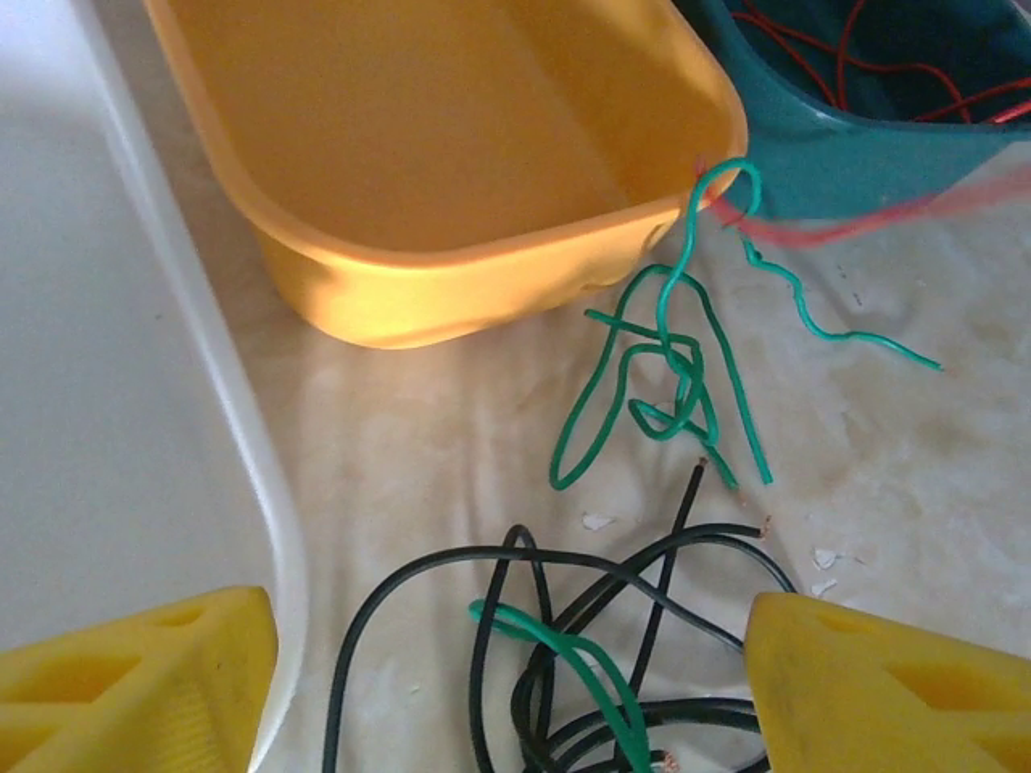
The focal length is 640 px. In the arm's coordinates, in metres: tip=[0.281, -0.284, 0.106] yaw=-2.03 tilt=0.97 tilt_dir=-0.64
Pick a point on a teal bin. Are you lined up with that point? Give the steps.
Teal bin: at (828, 161)
Going straight down, the gripper lands at: (422, 670)
Offset right in the picture ~ 0.134 m
Offset up in the picture ~ 0.177 m
Picture right, in the arm's axes = (cos(yaw), sin(yaw)) = (cos(-2.03), sin(-2.03)) = (-0.443, -0.896)
Picture up, in the arm's axes = (-sin(yaw), cos(yaw)) = (0.896, -0.443)
Move = offset right * picture right + offset up * picture up = 0.134 * (-0.443, -0.896) + 0.177 * (0.896, -0.443) = (0.099, -0.198) m
Goal = tip + move = (0.281, -0.284) + (0.099, -0.198) = (0.380, -0.482) m
Length of the move = sqrt(0.099**2 + (-0.198)**2) = 0.221 m
Lined up (within 0.02 m)? 0.221 >= 0.02, so no
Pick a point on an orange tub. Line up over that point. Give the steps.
Orange tub: at (445, 168)
Going straight down, the gripper lands at: (422, 670)
Offset right in the picture ~ -0.005 m (measured in the arm's xy plane; from this camera angle, the point appears right of the landing spot)
Offset up in the picture ~ 0.178 m
Picture right, in the arm's axes = (cos(yaw), sin(yaw)) = (cos(-2.03), sin(-2.03)) = (-0.443, -0.896)
Picture up, in the arm's axes = (-sin(yaw), cos(yaw)) = (0.896, -0.443)
Move = offset right * picture right + offset up * picture up = -0.005 * (-0.443, -0.896) + 0.178 * (0.896, -0.443) = (0.162, -0.074) m
Goal = tip + move = (0.281, -0.284) + (0.162, -0.074) = (0.443, -0.358) m
Length of the move = sqrt(0.162**2 + (-0.074)**2) = 0.178 m
Lined up already (within 0.02 m)? 0.178 >= 0.02, so no
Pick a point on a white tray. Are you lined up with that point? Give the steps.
White tray: at (145, 498)
Going straight down, the gripper lands at: (422, 670)
Offset right in the picture ~ -0.079 m
Offset up in the picture ~ 0.041 m
Picture right, in the arm's axes = (cos(yaw), sin(yaw)) = (cos(-2.03), sin(-2.03)) = (-0.443, -0.896)
Picture up, in the arm's axes = (-sin(yaw), cos(yaw)) = (0.896, -0.443)
Move = offset right * picture right + offset up * picture up = -0.079 * (-0.443, -0.896) + 0.041 * (0.896, -0.443) = (0.072, 0.053) m
Goal = tip + move = (0.281, -0.284) + (0.072, 0.053) = (0.353, -0.231) m
Length of the move = sqrt(0.072**2 + 0.053**2) = 0.089 m
Lined up (within 0.02 m)? 0.089 >= 0.02, so no
